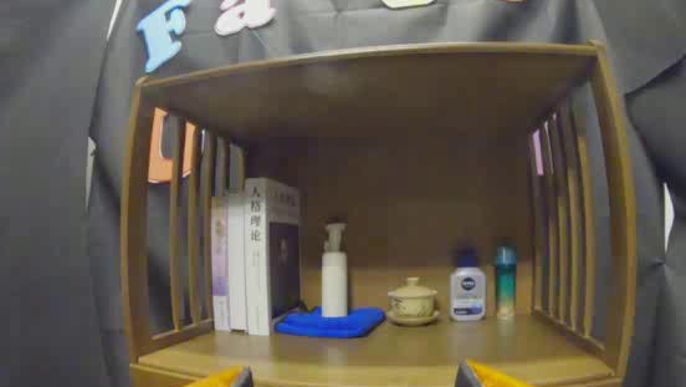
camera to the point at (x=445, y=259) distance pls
~32.0 in

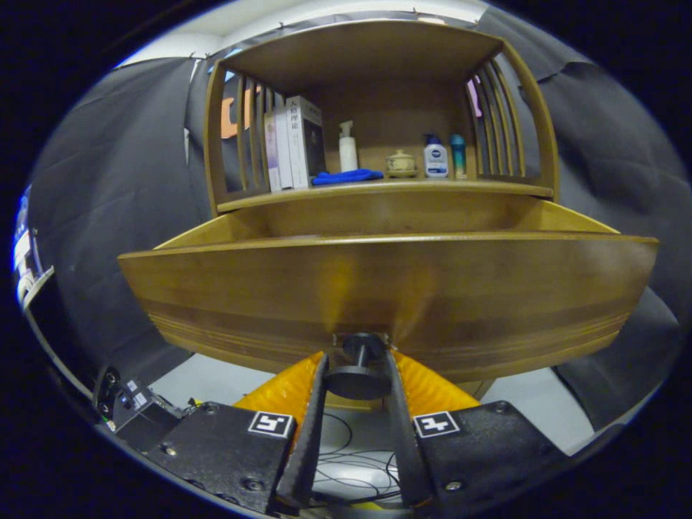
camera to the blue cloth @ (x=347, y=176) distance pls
~18.5 in

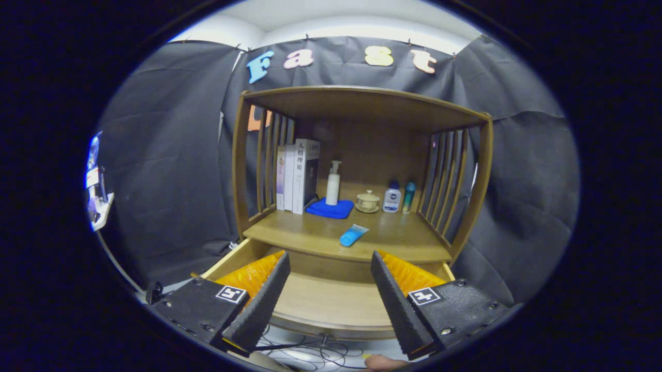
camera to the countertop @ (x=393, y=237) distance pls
~16.2 in

